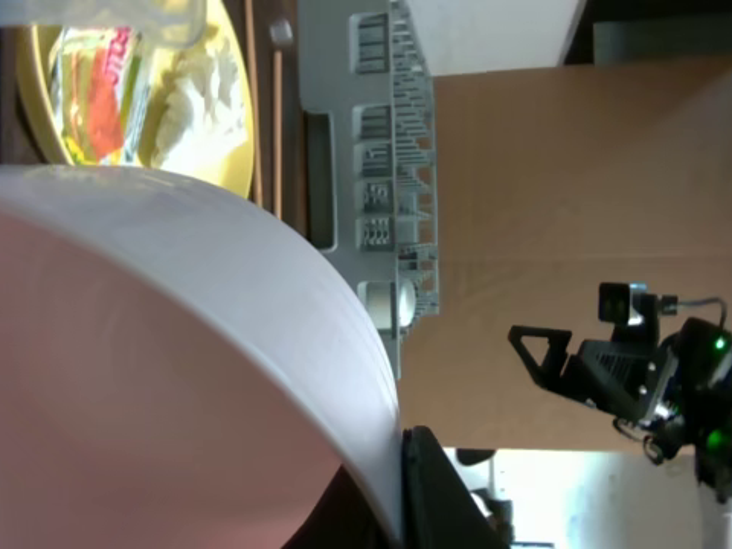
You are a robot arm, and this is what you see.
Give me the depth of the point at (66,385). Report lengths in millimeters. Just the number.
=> 130
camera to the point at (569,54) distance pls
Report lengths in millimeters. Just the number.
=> 1002
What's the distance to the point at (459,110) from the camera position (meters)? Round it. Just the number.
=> 1.06
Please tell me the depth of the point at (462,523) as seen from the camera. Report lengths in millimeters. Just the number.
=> 60
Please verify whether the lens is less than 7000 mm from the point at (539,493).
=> yes
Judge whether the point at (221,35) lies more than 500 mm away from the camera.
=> no
